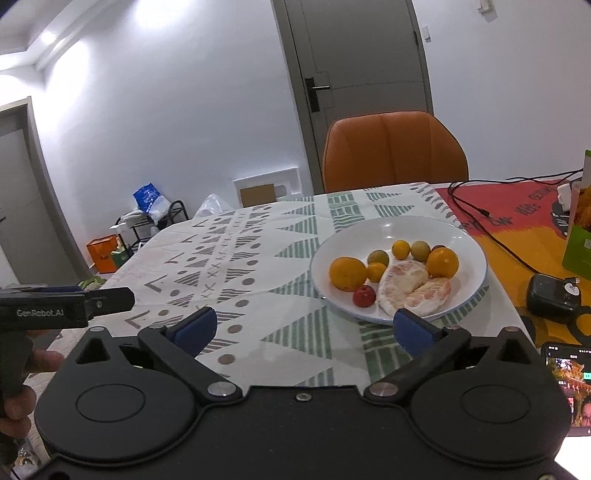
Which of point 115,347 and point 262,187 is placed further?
point 262,187

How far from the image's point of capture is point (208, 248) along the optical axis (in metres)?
0.482

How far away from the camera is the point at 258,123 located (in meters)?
1.563

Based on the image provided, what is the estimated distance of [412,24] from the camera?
45.53 inches

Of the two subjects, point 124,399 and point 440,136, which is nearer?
point 124,399

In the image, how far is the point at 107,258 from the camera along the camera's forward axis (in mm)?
1881

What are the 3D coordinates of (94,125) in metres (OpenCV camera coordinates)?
(-1.654, -0.927, 1.542)

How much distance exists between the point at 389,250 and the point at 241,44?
1638mm

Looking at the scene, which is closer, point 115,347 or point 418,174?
point 115,347

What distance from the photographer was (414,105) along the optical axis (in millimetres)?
1415

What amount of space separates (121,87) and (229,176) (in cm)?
112.2

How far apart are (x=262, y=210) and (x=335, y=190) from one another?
0.224 m

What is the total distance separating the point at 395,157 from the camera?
75.6cm

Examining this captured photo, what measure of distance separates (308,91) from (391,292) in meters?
1.523

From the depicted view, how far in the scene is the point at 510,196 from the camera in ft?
1.393

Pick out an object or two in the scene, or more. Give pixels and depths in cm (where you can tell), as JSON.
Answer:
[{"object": "black charger", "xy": [552, 297]}, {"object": "phone", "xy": [569, 384]}, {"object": "white plate", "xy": [466, 239], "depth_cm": 27.9}, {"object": "small red fruit", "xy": [364, 296], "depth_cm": 26.0}, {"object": "black cable", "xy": [491, 236]}]

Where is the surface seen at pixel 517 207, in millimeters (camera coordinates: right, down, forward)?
(394, -66, 387)

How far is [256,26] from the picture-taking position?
1.255m
